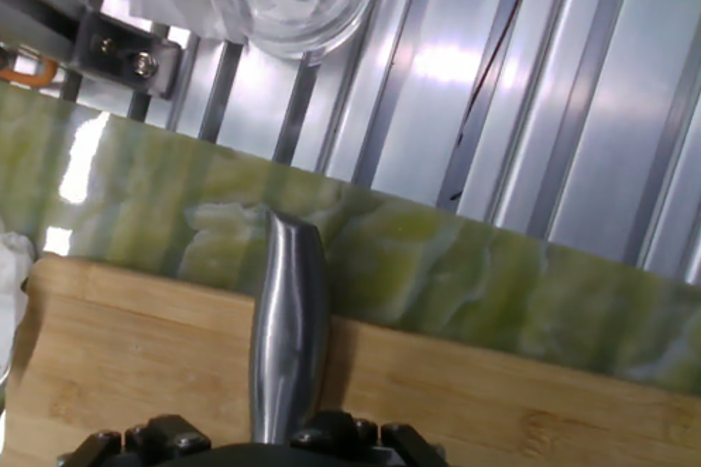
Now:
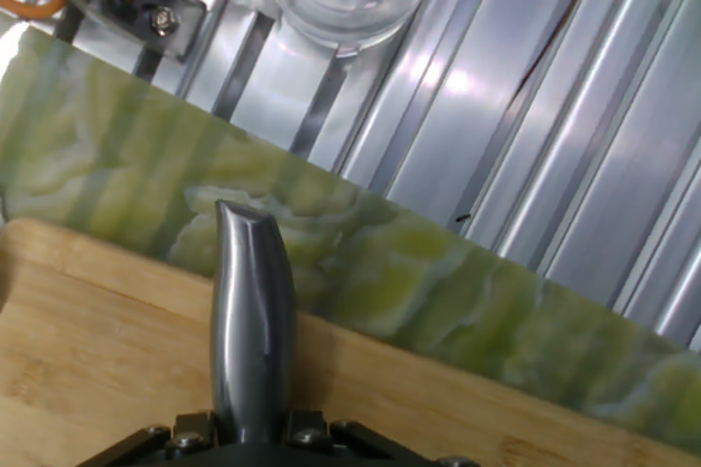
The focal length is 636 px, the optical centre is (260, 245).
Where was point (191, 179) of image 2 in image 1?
[188, 201]
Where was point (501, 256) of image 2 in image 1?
[497, 226]
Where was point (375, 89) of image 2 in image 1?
[345, 89]
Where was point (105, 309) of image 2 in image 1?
[122, 328]
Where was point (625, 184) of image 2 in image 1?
[617, 132]
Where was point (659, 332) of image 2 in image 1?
[689, 281]
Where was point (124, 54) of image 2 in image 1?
[119, 101]
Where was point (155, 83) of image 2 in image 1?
[148, 122]
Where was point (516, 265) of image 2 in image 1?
[514, 233]
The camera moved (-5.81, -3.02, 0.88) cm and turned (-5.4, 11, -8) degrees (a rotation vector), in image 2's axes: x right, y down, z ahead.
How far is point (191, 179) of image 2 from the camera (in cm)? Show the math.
Match in image 1: (188, 201)
Lens distortion: small
Corrected for the turn = (188, 201) rotated by (5.4, -11, 8) degrees = (70, 118)
Disparity in x = 70 - 191 = -121 px
Pixels from centre = 70 - 260 = -190 px
Depth = (focal length * move right - pixels from centre * move ahead) / disparity = (636 * (-5.81) - (-190) * 0.88) / (-121) = (-3695.16 - (-167.2)) / (-121) = -3527.96 / (-121) = 29.2 cm
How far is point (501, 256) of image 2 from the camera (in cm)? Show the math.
Match in image 1: (497, 226)
Lens distortion: small
Corrected for the turn = (497, 226) rotated by (5.4, -11, 8) degrees = (371, 192)
Disparity in x = 371 - 501 = -130 px
Pixels from centre = 371 - 260 = 111 px
Depth = (focal length * move right - pixels from centre * move ahead) / disparity = (636 * (-5.81) - 111 * 0.88) / (-130) = (-3695.16 - 97.68) / (-130) = -3792.84 / (-130) = 29.2 cm
